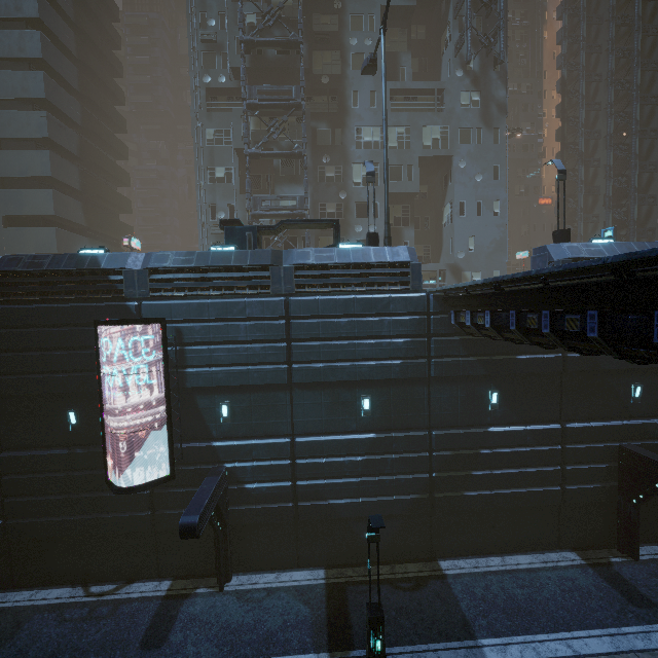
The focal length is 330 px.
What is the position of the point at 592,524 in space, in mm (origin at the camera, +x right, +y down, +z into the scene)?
(12174, 9041, 15188)

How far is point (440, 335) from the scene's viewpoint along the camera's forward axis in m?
14.3

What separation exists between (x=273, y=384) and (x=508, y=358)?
10.2 metres

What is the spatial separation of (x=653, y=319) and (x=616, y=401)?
12.4 m

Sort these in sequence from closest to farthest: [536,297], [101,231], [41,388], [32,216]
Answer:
1. [536,297]
2. [41,388]
3. [32,216]
4. [101,231]

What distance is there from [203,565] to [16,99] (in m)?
36.0

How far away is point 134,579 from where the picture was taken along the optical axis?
14242 millimetres

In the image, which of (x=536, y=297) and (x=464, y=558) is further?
(x=464, y=558)

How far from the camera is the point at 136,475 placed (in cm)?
1371

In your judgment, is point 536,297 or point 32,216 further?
point 32,216

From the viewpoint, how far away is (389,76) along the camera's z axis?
28.7 metres

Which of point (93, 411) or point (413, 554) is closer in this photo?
point (93, 411)

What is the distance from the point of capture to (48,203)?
26234 mm

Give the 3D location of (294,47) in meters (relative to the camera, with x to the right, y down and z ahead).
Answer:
(-2.58, -21.05, 24.62)

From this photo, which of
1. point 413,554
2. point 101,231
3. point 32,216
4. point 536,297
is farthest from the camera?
point 101,231

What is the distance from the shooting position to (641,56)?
3152cm

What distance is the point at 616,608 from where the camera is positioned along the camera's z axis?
40.0ft

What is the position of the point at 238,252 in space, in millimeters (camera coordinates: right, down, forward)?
(-3950, -3325, 14281)

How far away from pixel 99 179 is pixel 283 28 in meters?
23.6

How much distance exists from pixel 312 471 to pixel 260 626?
5453 millimetres

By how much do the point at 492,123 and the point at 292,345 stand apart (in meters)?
27.6

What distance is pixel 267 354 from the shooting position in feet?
45.0

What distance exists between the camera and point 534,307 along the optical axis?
29.9 feet
